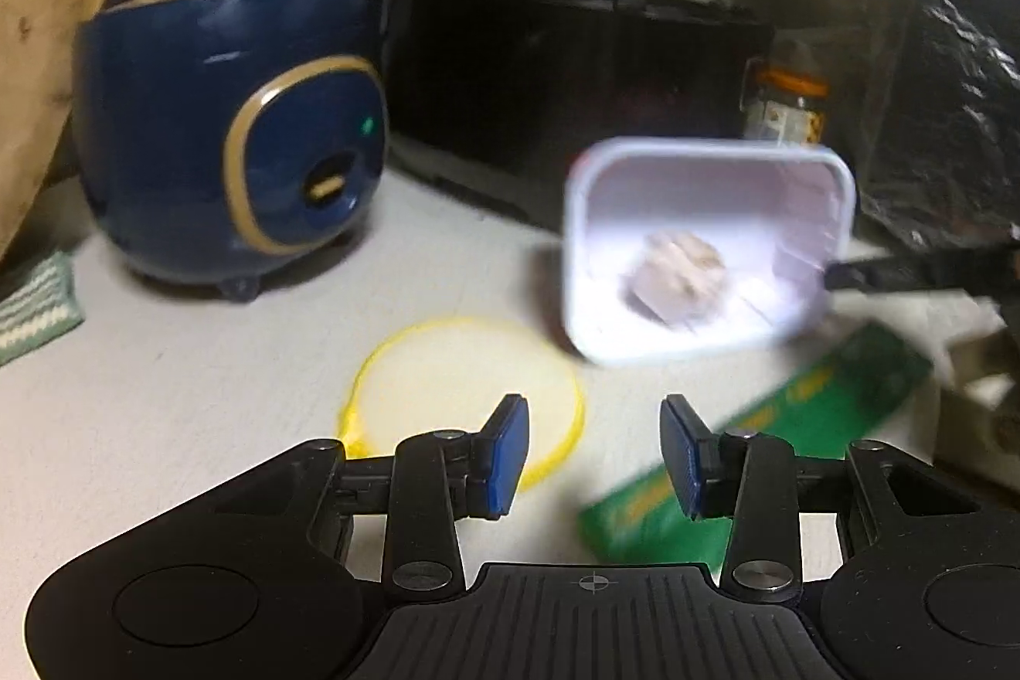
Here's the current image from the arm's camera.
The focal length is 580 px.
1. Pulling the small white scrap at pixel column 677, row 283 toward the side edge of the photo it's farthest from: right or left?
Left.
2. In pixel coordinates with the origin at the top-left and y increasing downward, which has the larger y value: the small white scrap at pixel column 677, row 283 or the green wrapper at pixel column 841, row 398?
The green wrapper.
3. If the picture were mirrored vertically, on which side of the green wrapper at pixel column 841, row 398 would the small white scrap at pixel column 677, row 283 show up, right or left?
Left.
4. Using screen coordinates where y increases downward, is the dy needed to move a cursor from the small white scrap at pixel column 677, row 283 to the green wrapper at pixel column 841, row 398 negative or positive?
Positive.
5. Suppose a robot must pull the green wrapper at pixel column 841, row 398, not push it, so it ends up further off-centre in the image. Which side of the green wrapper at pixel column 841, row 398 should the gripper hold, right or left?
Right.
